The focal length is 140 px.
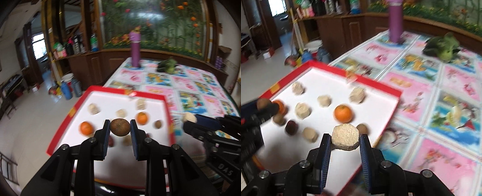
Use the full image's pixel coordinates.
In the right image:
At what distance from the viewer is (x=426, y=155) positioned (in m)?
0.183

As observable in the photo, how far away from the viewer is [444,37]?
345 mm

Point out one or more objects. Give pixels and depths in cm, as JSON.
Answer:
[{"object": "purple bottle", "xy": [395, 15], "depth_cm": 43.7}, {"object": "red-rimmed white tray", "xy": [382, 87], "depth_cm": 27.1}, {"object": "green vegetable", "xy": [443, 47], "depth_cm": 36.0}, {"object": "dark red fruit", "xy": [291, 127], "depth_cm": 20.5}]

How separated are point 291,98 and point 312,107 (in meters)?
0.064

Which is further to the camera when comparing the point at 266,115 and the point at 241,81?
the point at 241,81

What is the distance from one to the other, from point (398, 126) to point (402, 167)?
0.245 ft

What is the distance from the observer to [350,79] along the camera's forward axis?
0.952 ft

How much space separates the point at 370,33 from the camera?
1389 millimetres

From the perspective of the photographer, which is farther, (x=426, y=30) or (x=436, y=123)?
(x=426, y=30)

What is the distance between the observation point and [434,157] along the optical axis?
0.179m

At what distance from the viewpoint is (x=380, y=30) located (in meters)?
1.298

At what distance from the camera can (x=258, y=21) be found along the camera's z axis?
8.702ft

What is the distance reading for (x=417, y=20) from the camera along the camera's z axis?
3.354 feet

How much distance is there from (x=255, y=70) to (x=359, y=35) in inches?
86.45

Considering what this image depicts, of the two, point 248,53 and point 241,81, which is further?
point 248,53

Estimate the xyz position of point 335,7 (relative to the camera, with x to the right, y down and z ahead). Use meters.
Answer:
(-0.289, -1.139, 1.434)

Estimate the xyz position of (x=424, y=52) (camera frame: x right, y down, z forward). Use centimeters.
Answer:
(21.8, -15.2, 41.5)

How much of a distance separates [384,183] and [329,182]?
0.123m
